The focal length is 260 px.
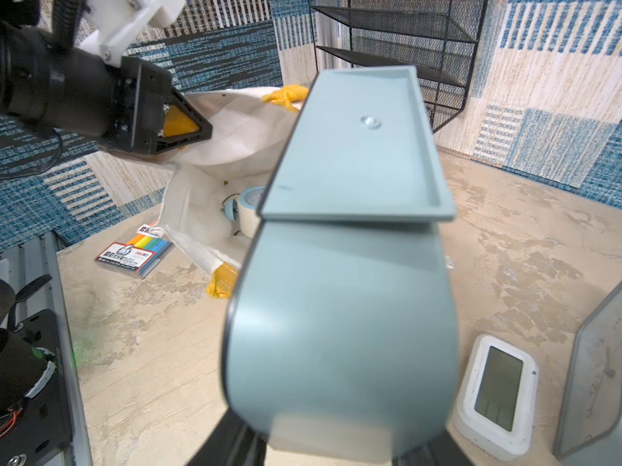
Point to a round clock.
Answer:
(252, 202)

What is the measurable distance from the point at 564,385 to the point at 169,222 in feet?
1.368

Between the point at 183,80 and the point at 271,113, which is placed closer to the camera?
the point at 271,113

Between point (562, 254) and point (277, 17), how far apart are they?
0.735m

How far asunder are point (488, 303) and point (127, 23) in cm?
44.8

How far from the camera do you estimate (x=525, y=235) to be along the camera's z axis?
15.14 inches

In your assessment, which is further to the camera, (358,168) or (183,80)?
(183,80)

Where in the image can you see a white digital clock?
[497,387]

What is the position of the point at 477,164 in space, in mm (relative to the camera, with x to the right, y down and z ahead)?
(360, -137, 540)

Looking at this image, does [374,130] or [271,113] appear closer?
[374,130]

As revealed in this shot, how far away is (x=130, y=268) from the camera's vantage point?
1.391ft

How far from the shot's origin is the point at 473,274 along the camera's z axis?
34.8 cm

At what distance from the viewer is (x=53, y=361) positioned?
1.112 feet

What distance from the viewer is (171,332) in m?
0.352

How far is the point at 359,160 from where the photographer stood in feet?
0.264

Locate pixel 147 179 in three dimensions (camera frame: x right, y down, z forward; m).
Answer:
(-0.367, -0.112, 0.619)

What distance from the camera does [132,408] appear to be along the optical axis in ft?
0.964

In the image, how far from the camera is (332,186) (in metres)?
0.073

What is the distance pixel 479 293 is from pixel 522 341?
0.065 metres
